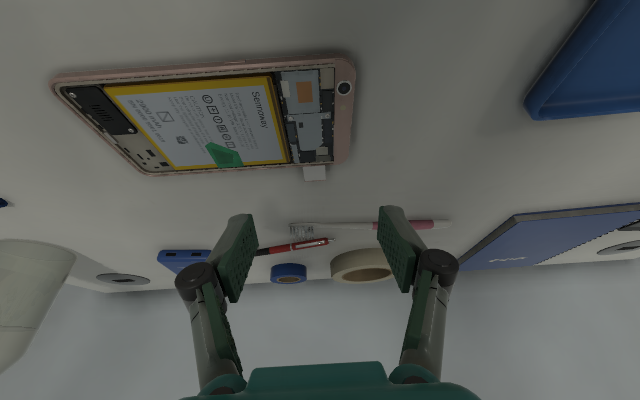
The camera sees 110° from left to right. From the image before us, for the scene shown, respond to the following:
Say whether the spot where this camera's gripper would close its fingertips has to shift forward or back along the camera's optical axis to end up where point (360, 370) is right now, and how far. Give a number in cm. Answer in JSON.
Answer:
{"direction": "back", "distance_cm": 8.2}

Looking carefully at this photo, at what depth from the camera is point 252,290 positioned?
46.9 centimetres

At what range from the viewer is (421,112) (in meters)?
0.14

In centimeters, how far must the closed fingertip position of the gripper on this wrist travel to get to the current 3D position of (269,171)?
7.1

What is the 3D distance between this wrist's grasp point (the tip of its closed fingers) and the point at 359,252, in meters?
0.21

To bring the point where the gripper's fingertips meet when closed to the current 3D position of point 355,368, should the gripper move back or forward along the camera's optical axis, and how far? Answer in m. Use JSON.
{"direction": "back", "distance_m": 0.082}

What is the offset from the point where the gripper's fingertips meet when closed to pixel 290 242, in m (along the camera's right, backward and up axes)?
(-0.037, -0.164, -0.037)

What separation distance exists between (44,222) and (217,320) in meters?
0.28

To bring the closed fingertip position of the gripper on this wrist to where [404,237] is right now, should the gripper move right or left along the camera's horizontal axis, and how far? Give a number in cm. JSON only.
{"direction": "right", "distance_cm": 4.2}

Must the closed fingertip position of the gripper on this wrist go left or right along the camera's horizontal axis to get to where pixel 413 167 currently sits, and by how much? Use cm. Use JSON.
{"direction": "right", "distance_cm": 7.8}

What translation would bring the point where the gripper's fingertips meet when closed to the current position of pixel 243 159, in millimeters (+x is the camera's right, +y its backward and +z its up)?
(-51, -21, 48)

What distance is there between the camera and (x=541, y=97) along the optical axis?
4.76 inches

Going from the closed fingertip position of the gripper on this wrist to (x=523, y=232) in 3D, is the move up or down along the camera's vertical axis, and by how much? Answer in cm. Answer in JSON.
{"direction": "down", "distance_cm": 2.1}

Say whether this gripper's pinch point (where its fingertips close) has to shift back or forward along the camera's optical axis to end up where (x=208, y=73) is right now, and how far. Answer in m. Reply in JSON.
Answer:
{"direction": "back", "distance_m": 0.028}

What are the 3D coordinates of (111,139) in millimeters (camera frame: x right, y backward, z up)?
(-126, -137, 37)

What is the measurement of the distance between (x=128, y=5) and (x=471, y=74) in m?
0.16

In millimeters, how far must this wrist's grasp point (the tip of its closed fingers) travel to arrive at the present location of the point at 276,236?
157

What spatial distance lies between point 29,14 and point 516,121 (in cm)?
25.4

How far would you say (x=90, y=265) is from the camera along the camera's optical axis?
0.33 meters

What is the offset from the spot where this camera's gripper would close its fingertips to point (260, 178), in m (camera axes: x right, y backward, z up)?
(-0.047, -0.050, 0.037)
